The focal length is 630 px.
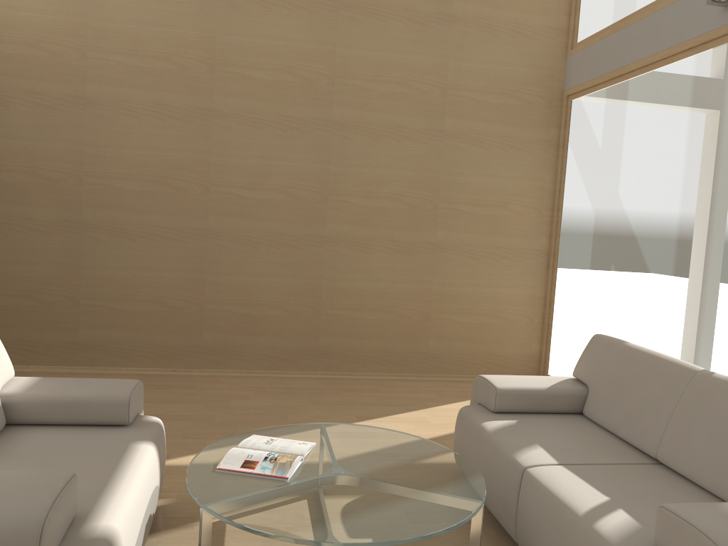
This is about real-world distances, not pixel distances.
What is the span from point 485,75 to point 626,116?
136 cm

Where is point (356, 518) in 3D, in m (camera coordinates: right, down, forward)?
(-0.03, 0.84, 2.16)

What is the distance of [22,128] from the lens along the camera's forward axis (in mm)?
5016

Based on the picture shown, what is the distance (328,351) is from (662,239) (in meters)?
2.84

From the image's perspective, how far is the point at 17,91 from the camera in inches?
196

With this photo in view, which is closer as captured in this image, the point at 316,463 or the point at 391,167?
the point at 316,463

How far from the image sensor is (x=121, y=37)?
16.7 ft

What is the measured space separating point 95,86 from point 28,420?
329cm

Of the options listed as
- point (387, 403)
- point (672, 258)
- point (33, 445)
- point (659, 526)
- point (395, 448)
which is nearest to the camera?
point (659, 526)

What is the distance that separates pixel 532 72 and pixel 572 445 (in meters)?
3.86

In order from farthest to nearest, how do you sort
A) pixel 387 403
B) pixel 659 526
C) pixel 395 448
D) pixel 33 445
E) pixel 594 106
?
1. pixel 594 106
2. pixel 387 403
3. pixel 395 448
4. pixel 33 445
5. pixel 659 526

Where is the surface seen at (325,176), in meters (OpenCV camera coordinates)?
(-0.34, -0.83, 5.45)

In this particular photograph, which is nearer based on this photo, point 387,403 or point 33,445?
point 33,445

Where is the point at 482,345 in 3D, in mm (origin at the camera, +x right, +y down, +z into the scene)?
(1095, 674, 5833)

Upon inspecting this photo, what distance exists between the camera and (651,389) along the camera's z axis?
9.56 feet

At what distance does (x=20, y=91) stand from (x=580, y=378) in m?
4.66

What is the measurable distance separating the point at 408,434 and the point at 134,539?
4.53 feet

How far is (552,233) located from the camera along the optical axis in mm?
5840

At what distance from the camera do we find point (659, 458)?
2712 millimetres

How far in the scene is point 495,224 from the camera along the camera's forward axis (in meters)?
5.75

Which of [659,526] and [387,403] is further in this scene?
[387,403]

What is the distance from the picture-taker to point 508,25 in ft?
18.4

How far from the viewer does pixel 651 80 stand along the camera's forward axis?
4.51 meters
